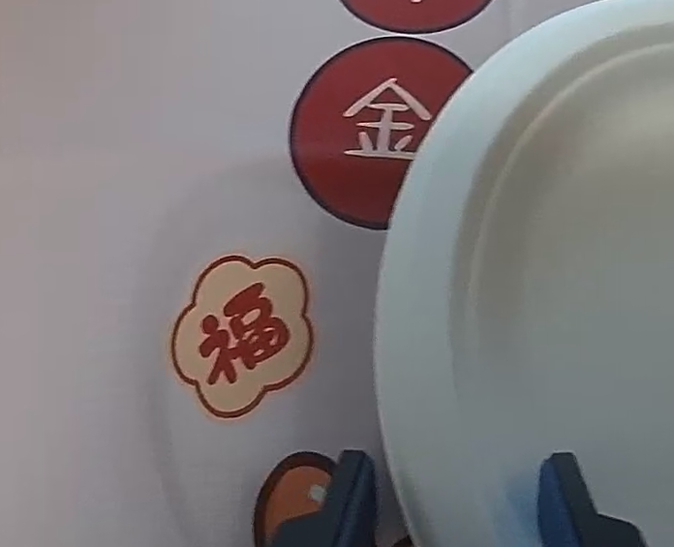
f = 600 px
For this image, determine the depth of the spot at pixel [617, 186]. Reply in plain English.
14.1 cm from the camera.
What is the distance between the camera and the spot at pixel [118, 99]? Reply in plain English.
Roughly 17.4 cm from the viewpoint.
How long would a straight line from the spot at pixel [617, 186] to the spot at pixel [539, 17] be? Reply in plain English.
About 6.9 cm apart.
